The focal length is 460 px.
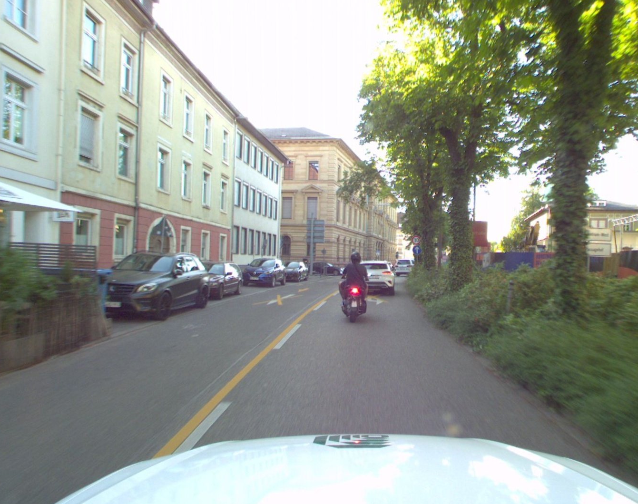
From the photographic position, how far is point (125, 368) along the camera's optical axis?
6664mm

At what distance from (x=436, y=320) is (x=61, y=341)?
24.0 ft

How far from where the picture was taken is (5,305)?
6732 millimetres

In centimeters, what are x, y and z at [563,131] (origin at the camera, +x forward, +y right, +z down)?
(606, 329, -160)

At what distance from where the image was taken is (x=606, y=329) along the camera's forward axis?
4.79 meters

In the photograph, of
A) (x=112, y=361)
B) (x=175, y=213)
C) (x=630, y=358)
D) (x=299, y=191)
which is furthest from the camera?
(x=299, y=191)

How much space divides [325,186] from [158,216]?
1487 inches

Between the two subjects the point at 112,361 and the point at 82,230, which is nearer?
the point at 112,361

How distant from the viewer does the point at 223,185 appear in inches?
1260

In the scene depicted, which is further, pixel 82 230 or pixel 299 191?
pixel 299 191

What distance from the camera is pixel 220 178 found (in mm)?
30621

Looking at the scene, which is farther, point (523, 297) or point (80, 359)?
point (523, 297)

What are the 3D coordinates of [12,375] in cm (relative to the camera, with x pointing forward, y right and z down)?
(647, -415, 166)

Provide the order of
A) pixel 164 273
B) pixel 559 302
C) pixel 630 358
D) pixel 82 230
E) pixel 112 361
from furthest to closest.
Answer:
pixel 82 230 → pixel 164 273 → pixel 112 361 → pixel 559 302 → pixel 630 358

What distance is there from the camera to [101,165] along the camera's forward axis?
57.8ft

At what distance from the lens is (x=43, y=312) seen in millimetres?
7359

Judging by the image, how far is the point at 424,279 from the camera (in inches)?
716

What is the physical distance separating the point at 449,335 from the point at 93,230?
1390 cm

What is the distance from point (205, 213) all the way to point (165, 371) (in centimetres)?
2237

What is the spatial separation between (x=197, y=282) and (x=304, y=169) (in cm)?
4605

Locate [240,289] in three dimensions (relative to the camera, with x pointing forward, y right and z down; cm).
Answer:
(2041, -340, 165)

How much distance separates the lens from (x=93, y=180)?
17.1 m

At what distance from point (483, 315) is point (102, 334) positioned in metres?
7.27
